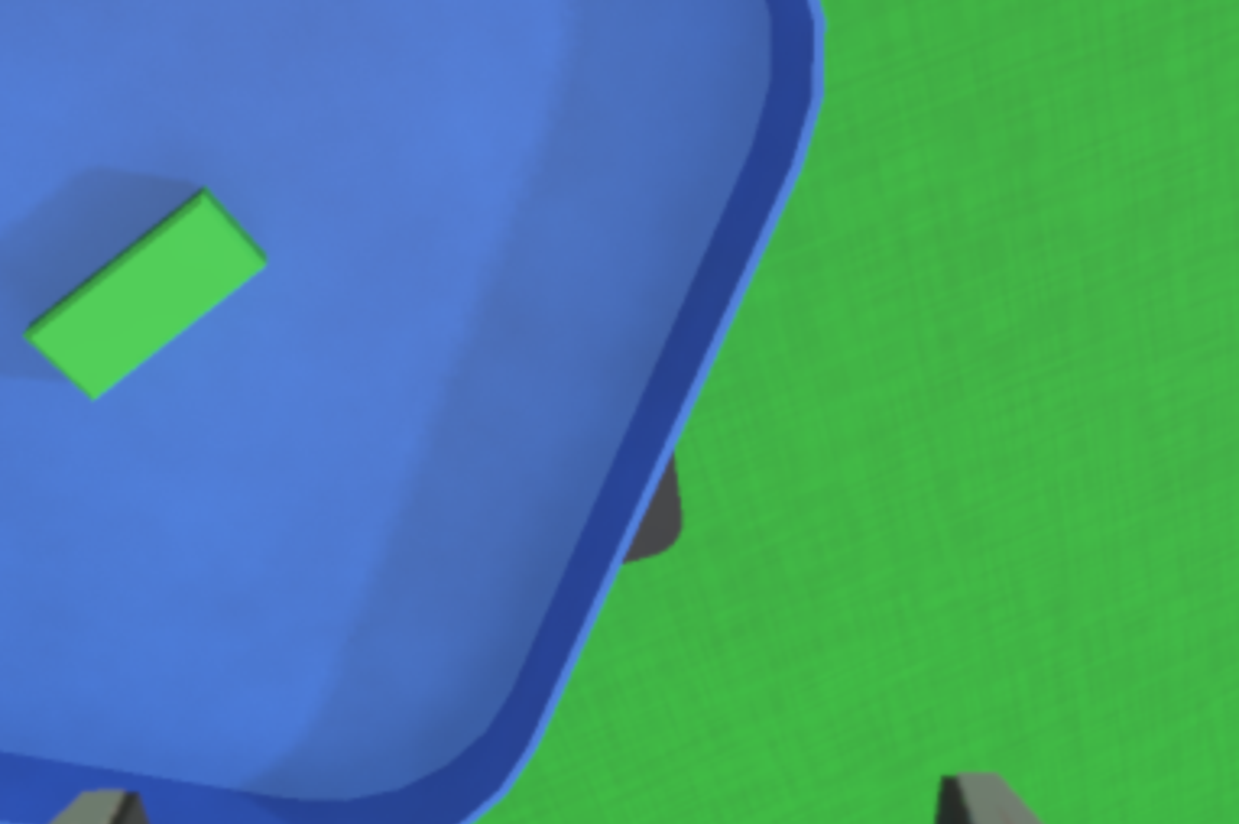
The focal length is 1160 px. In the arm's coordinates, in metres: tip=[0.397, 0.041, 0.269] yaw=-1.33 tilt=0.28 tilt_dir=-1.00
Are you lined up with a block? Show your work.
Block: pixel (147, 293)
Spot straight below the gripper: (372, 241)
Error right in the image: about -0.055 m
Error up in the image: about -0.004 m
Image right, in the arm's axes = (cos(yaw), sin(yaw)) = (cos(-1.33), sin(-1.33)) = (0.238, -0.971)
Image up, in the arm's axes = (-sin(yaw), cos(yaw)) = (0.971, 0.238)
Move = error right * image right + error up * image up = -0.055 * (0.238, -0.971) + (-0.004) * (0.971, 0.238) = (-0.017, 0.052) m
Goal = tip + move = (0.397, 0.041) + (-0.017, 0.052) = (0.380, 0.093) m
Distance to move = sqrt((-0.017)^2 + 0.052^2) = 0.055 m
Lined up (within 0.02 m)? 0.055 >= 0.02, so no
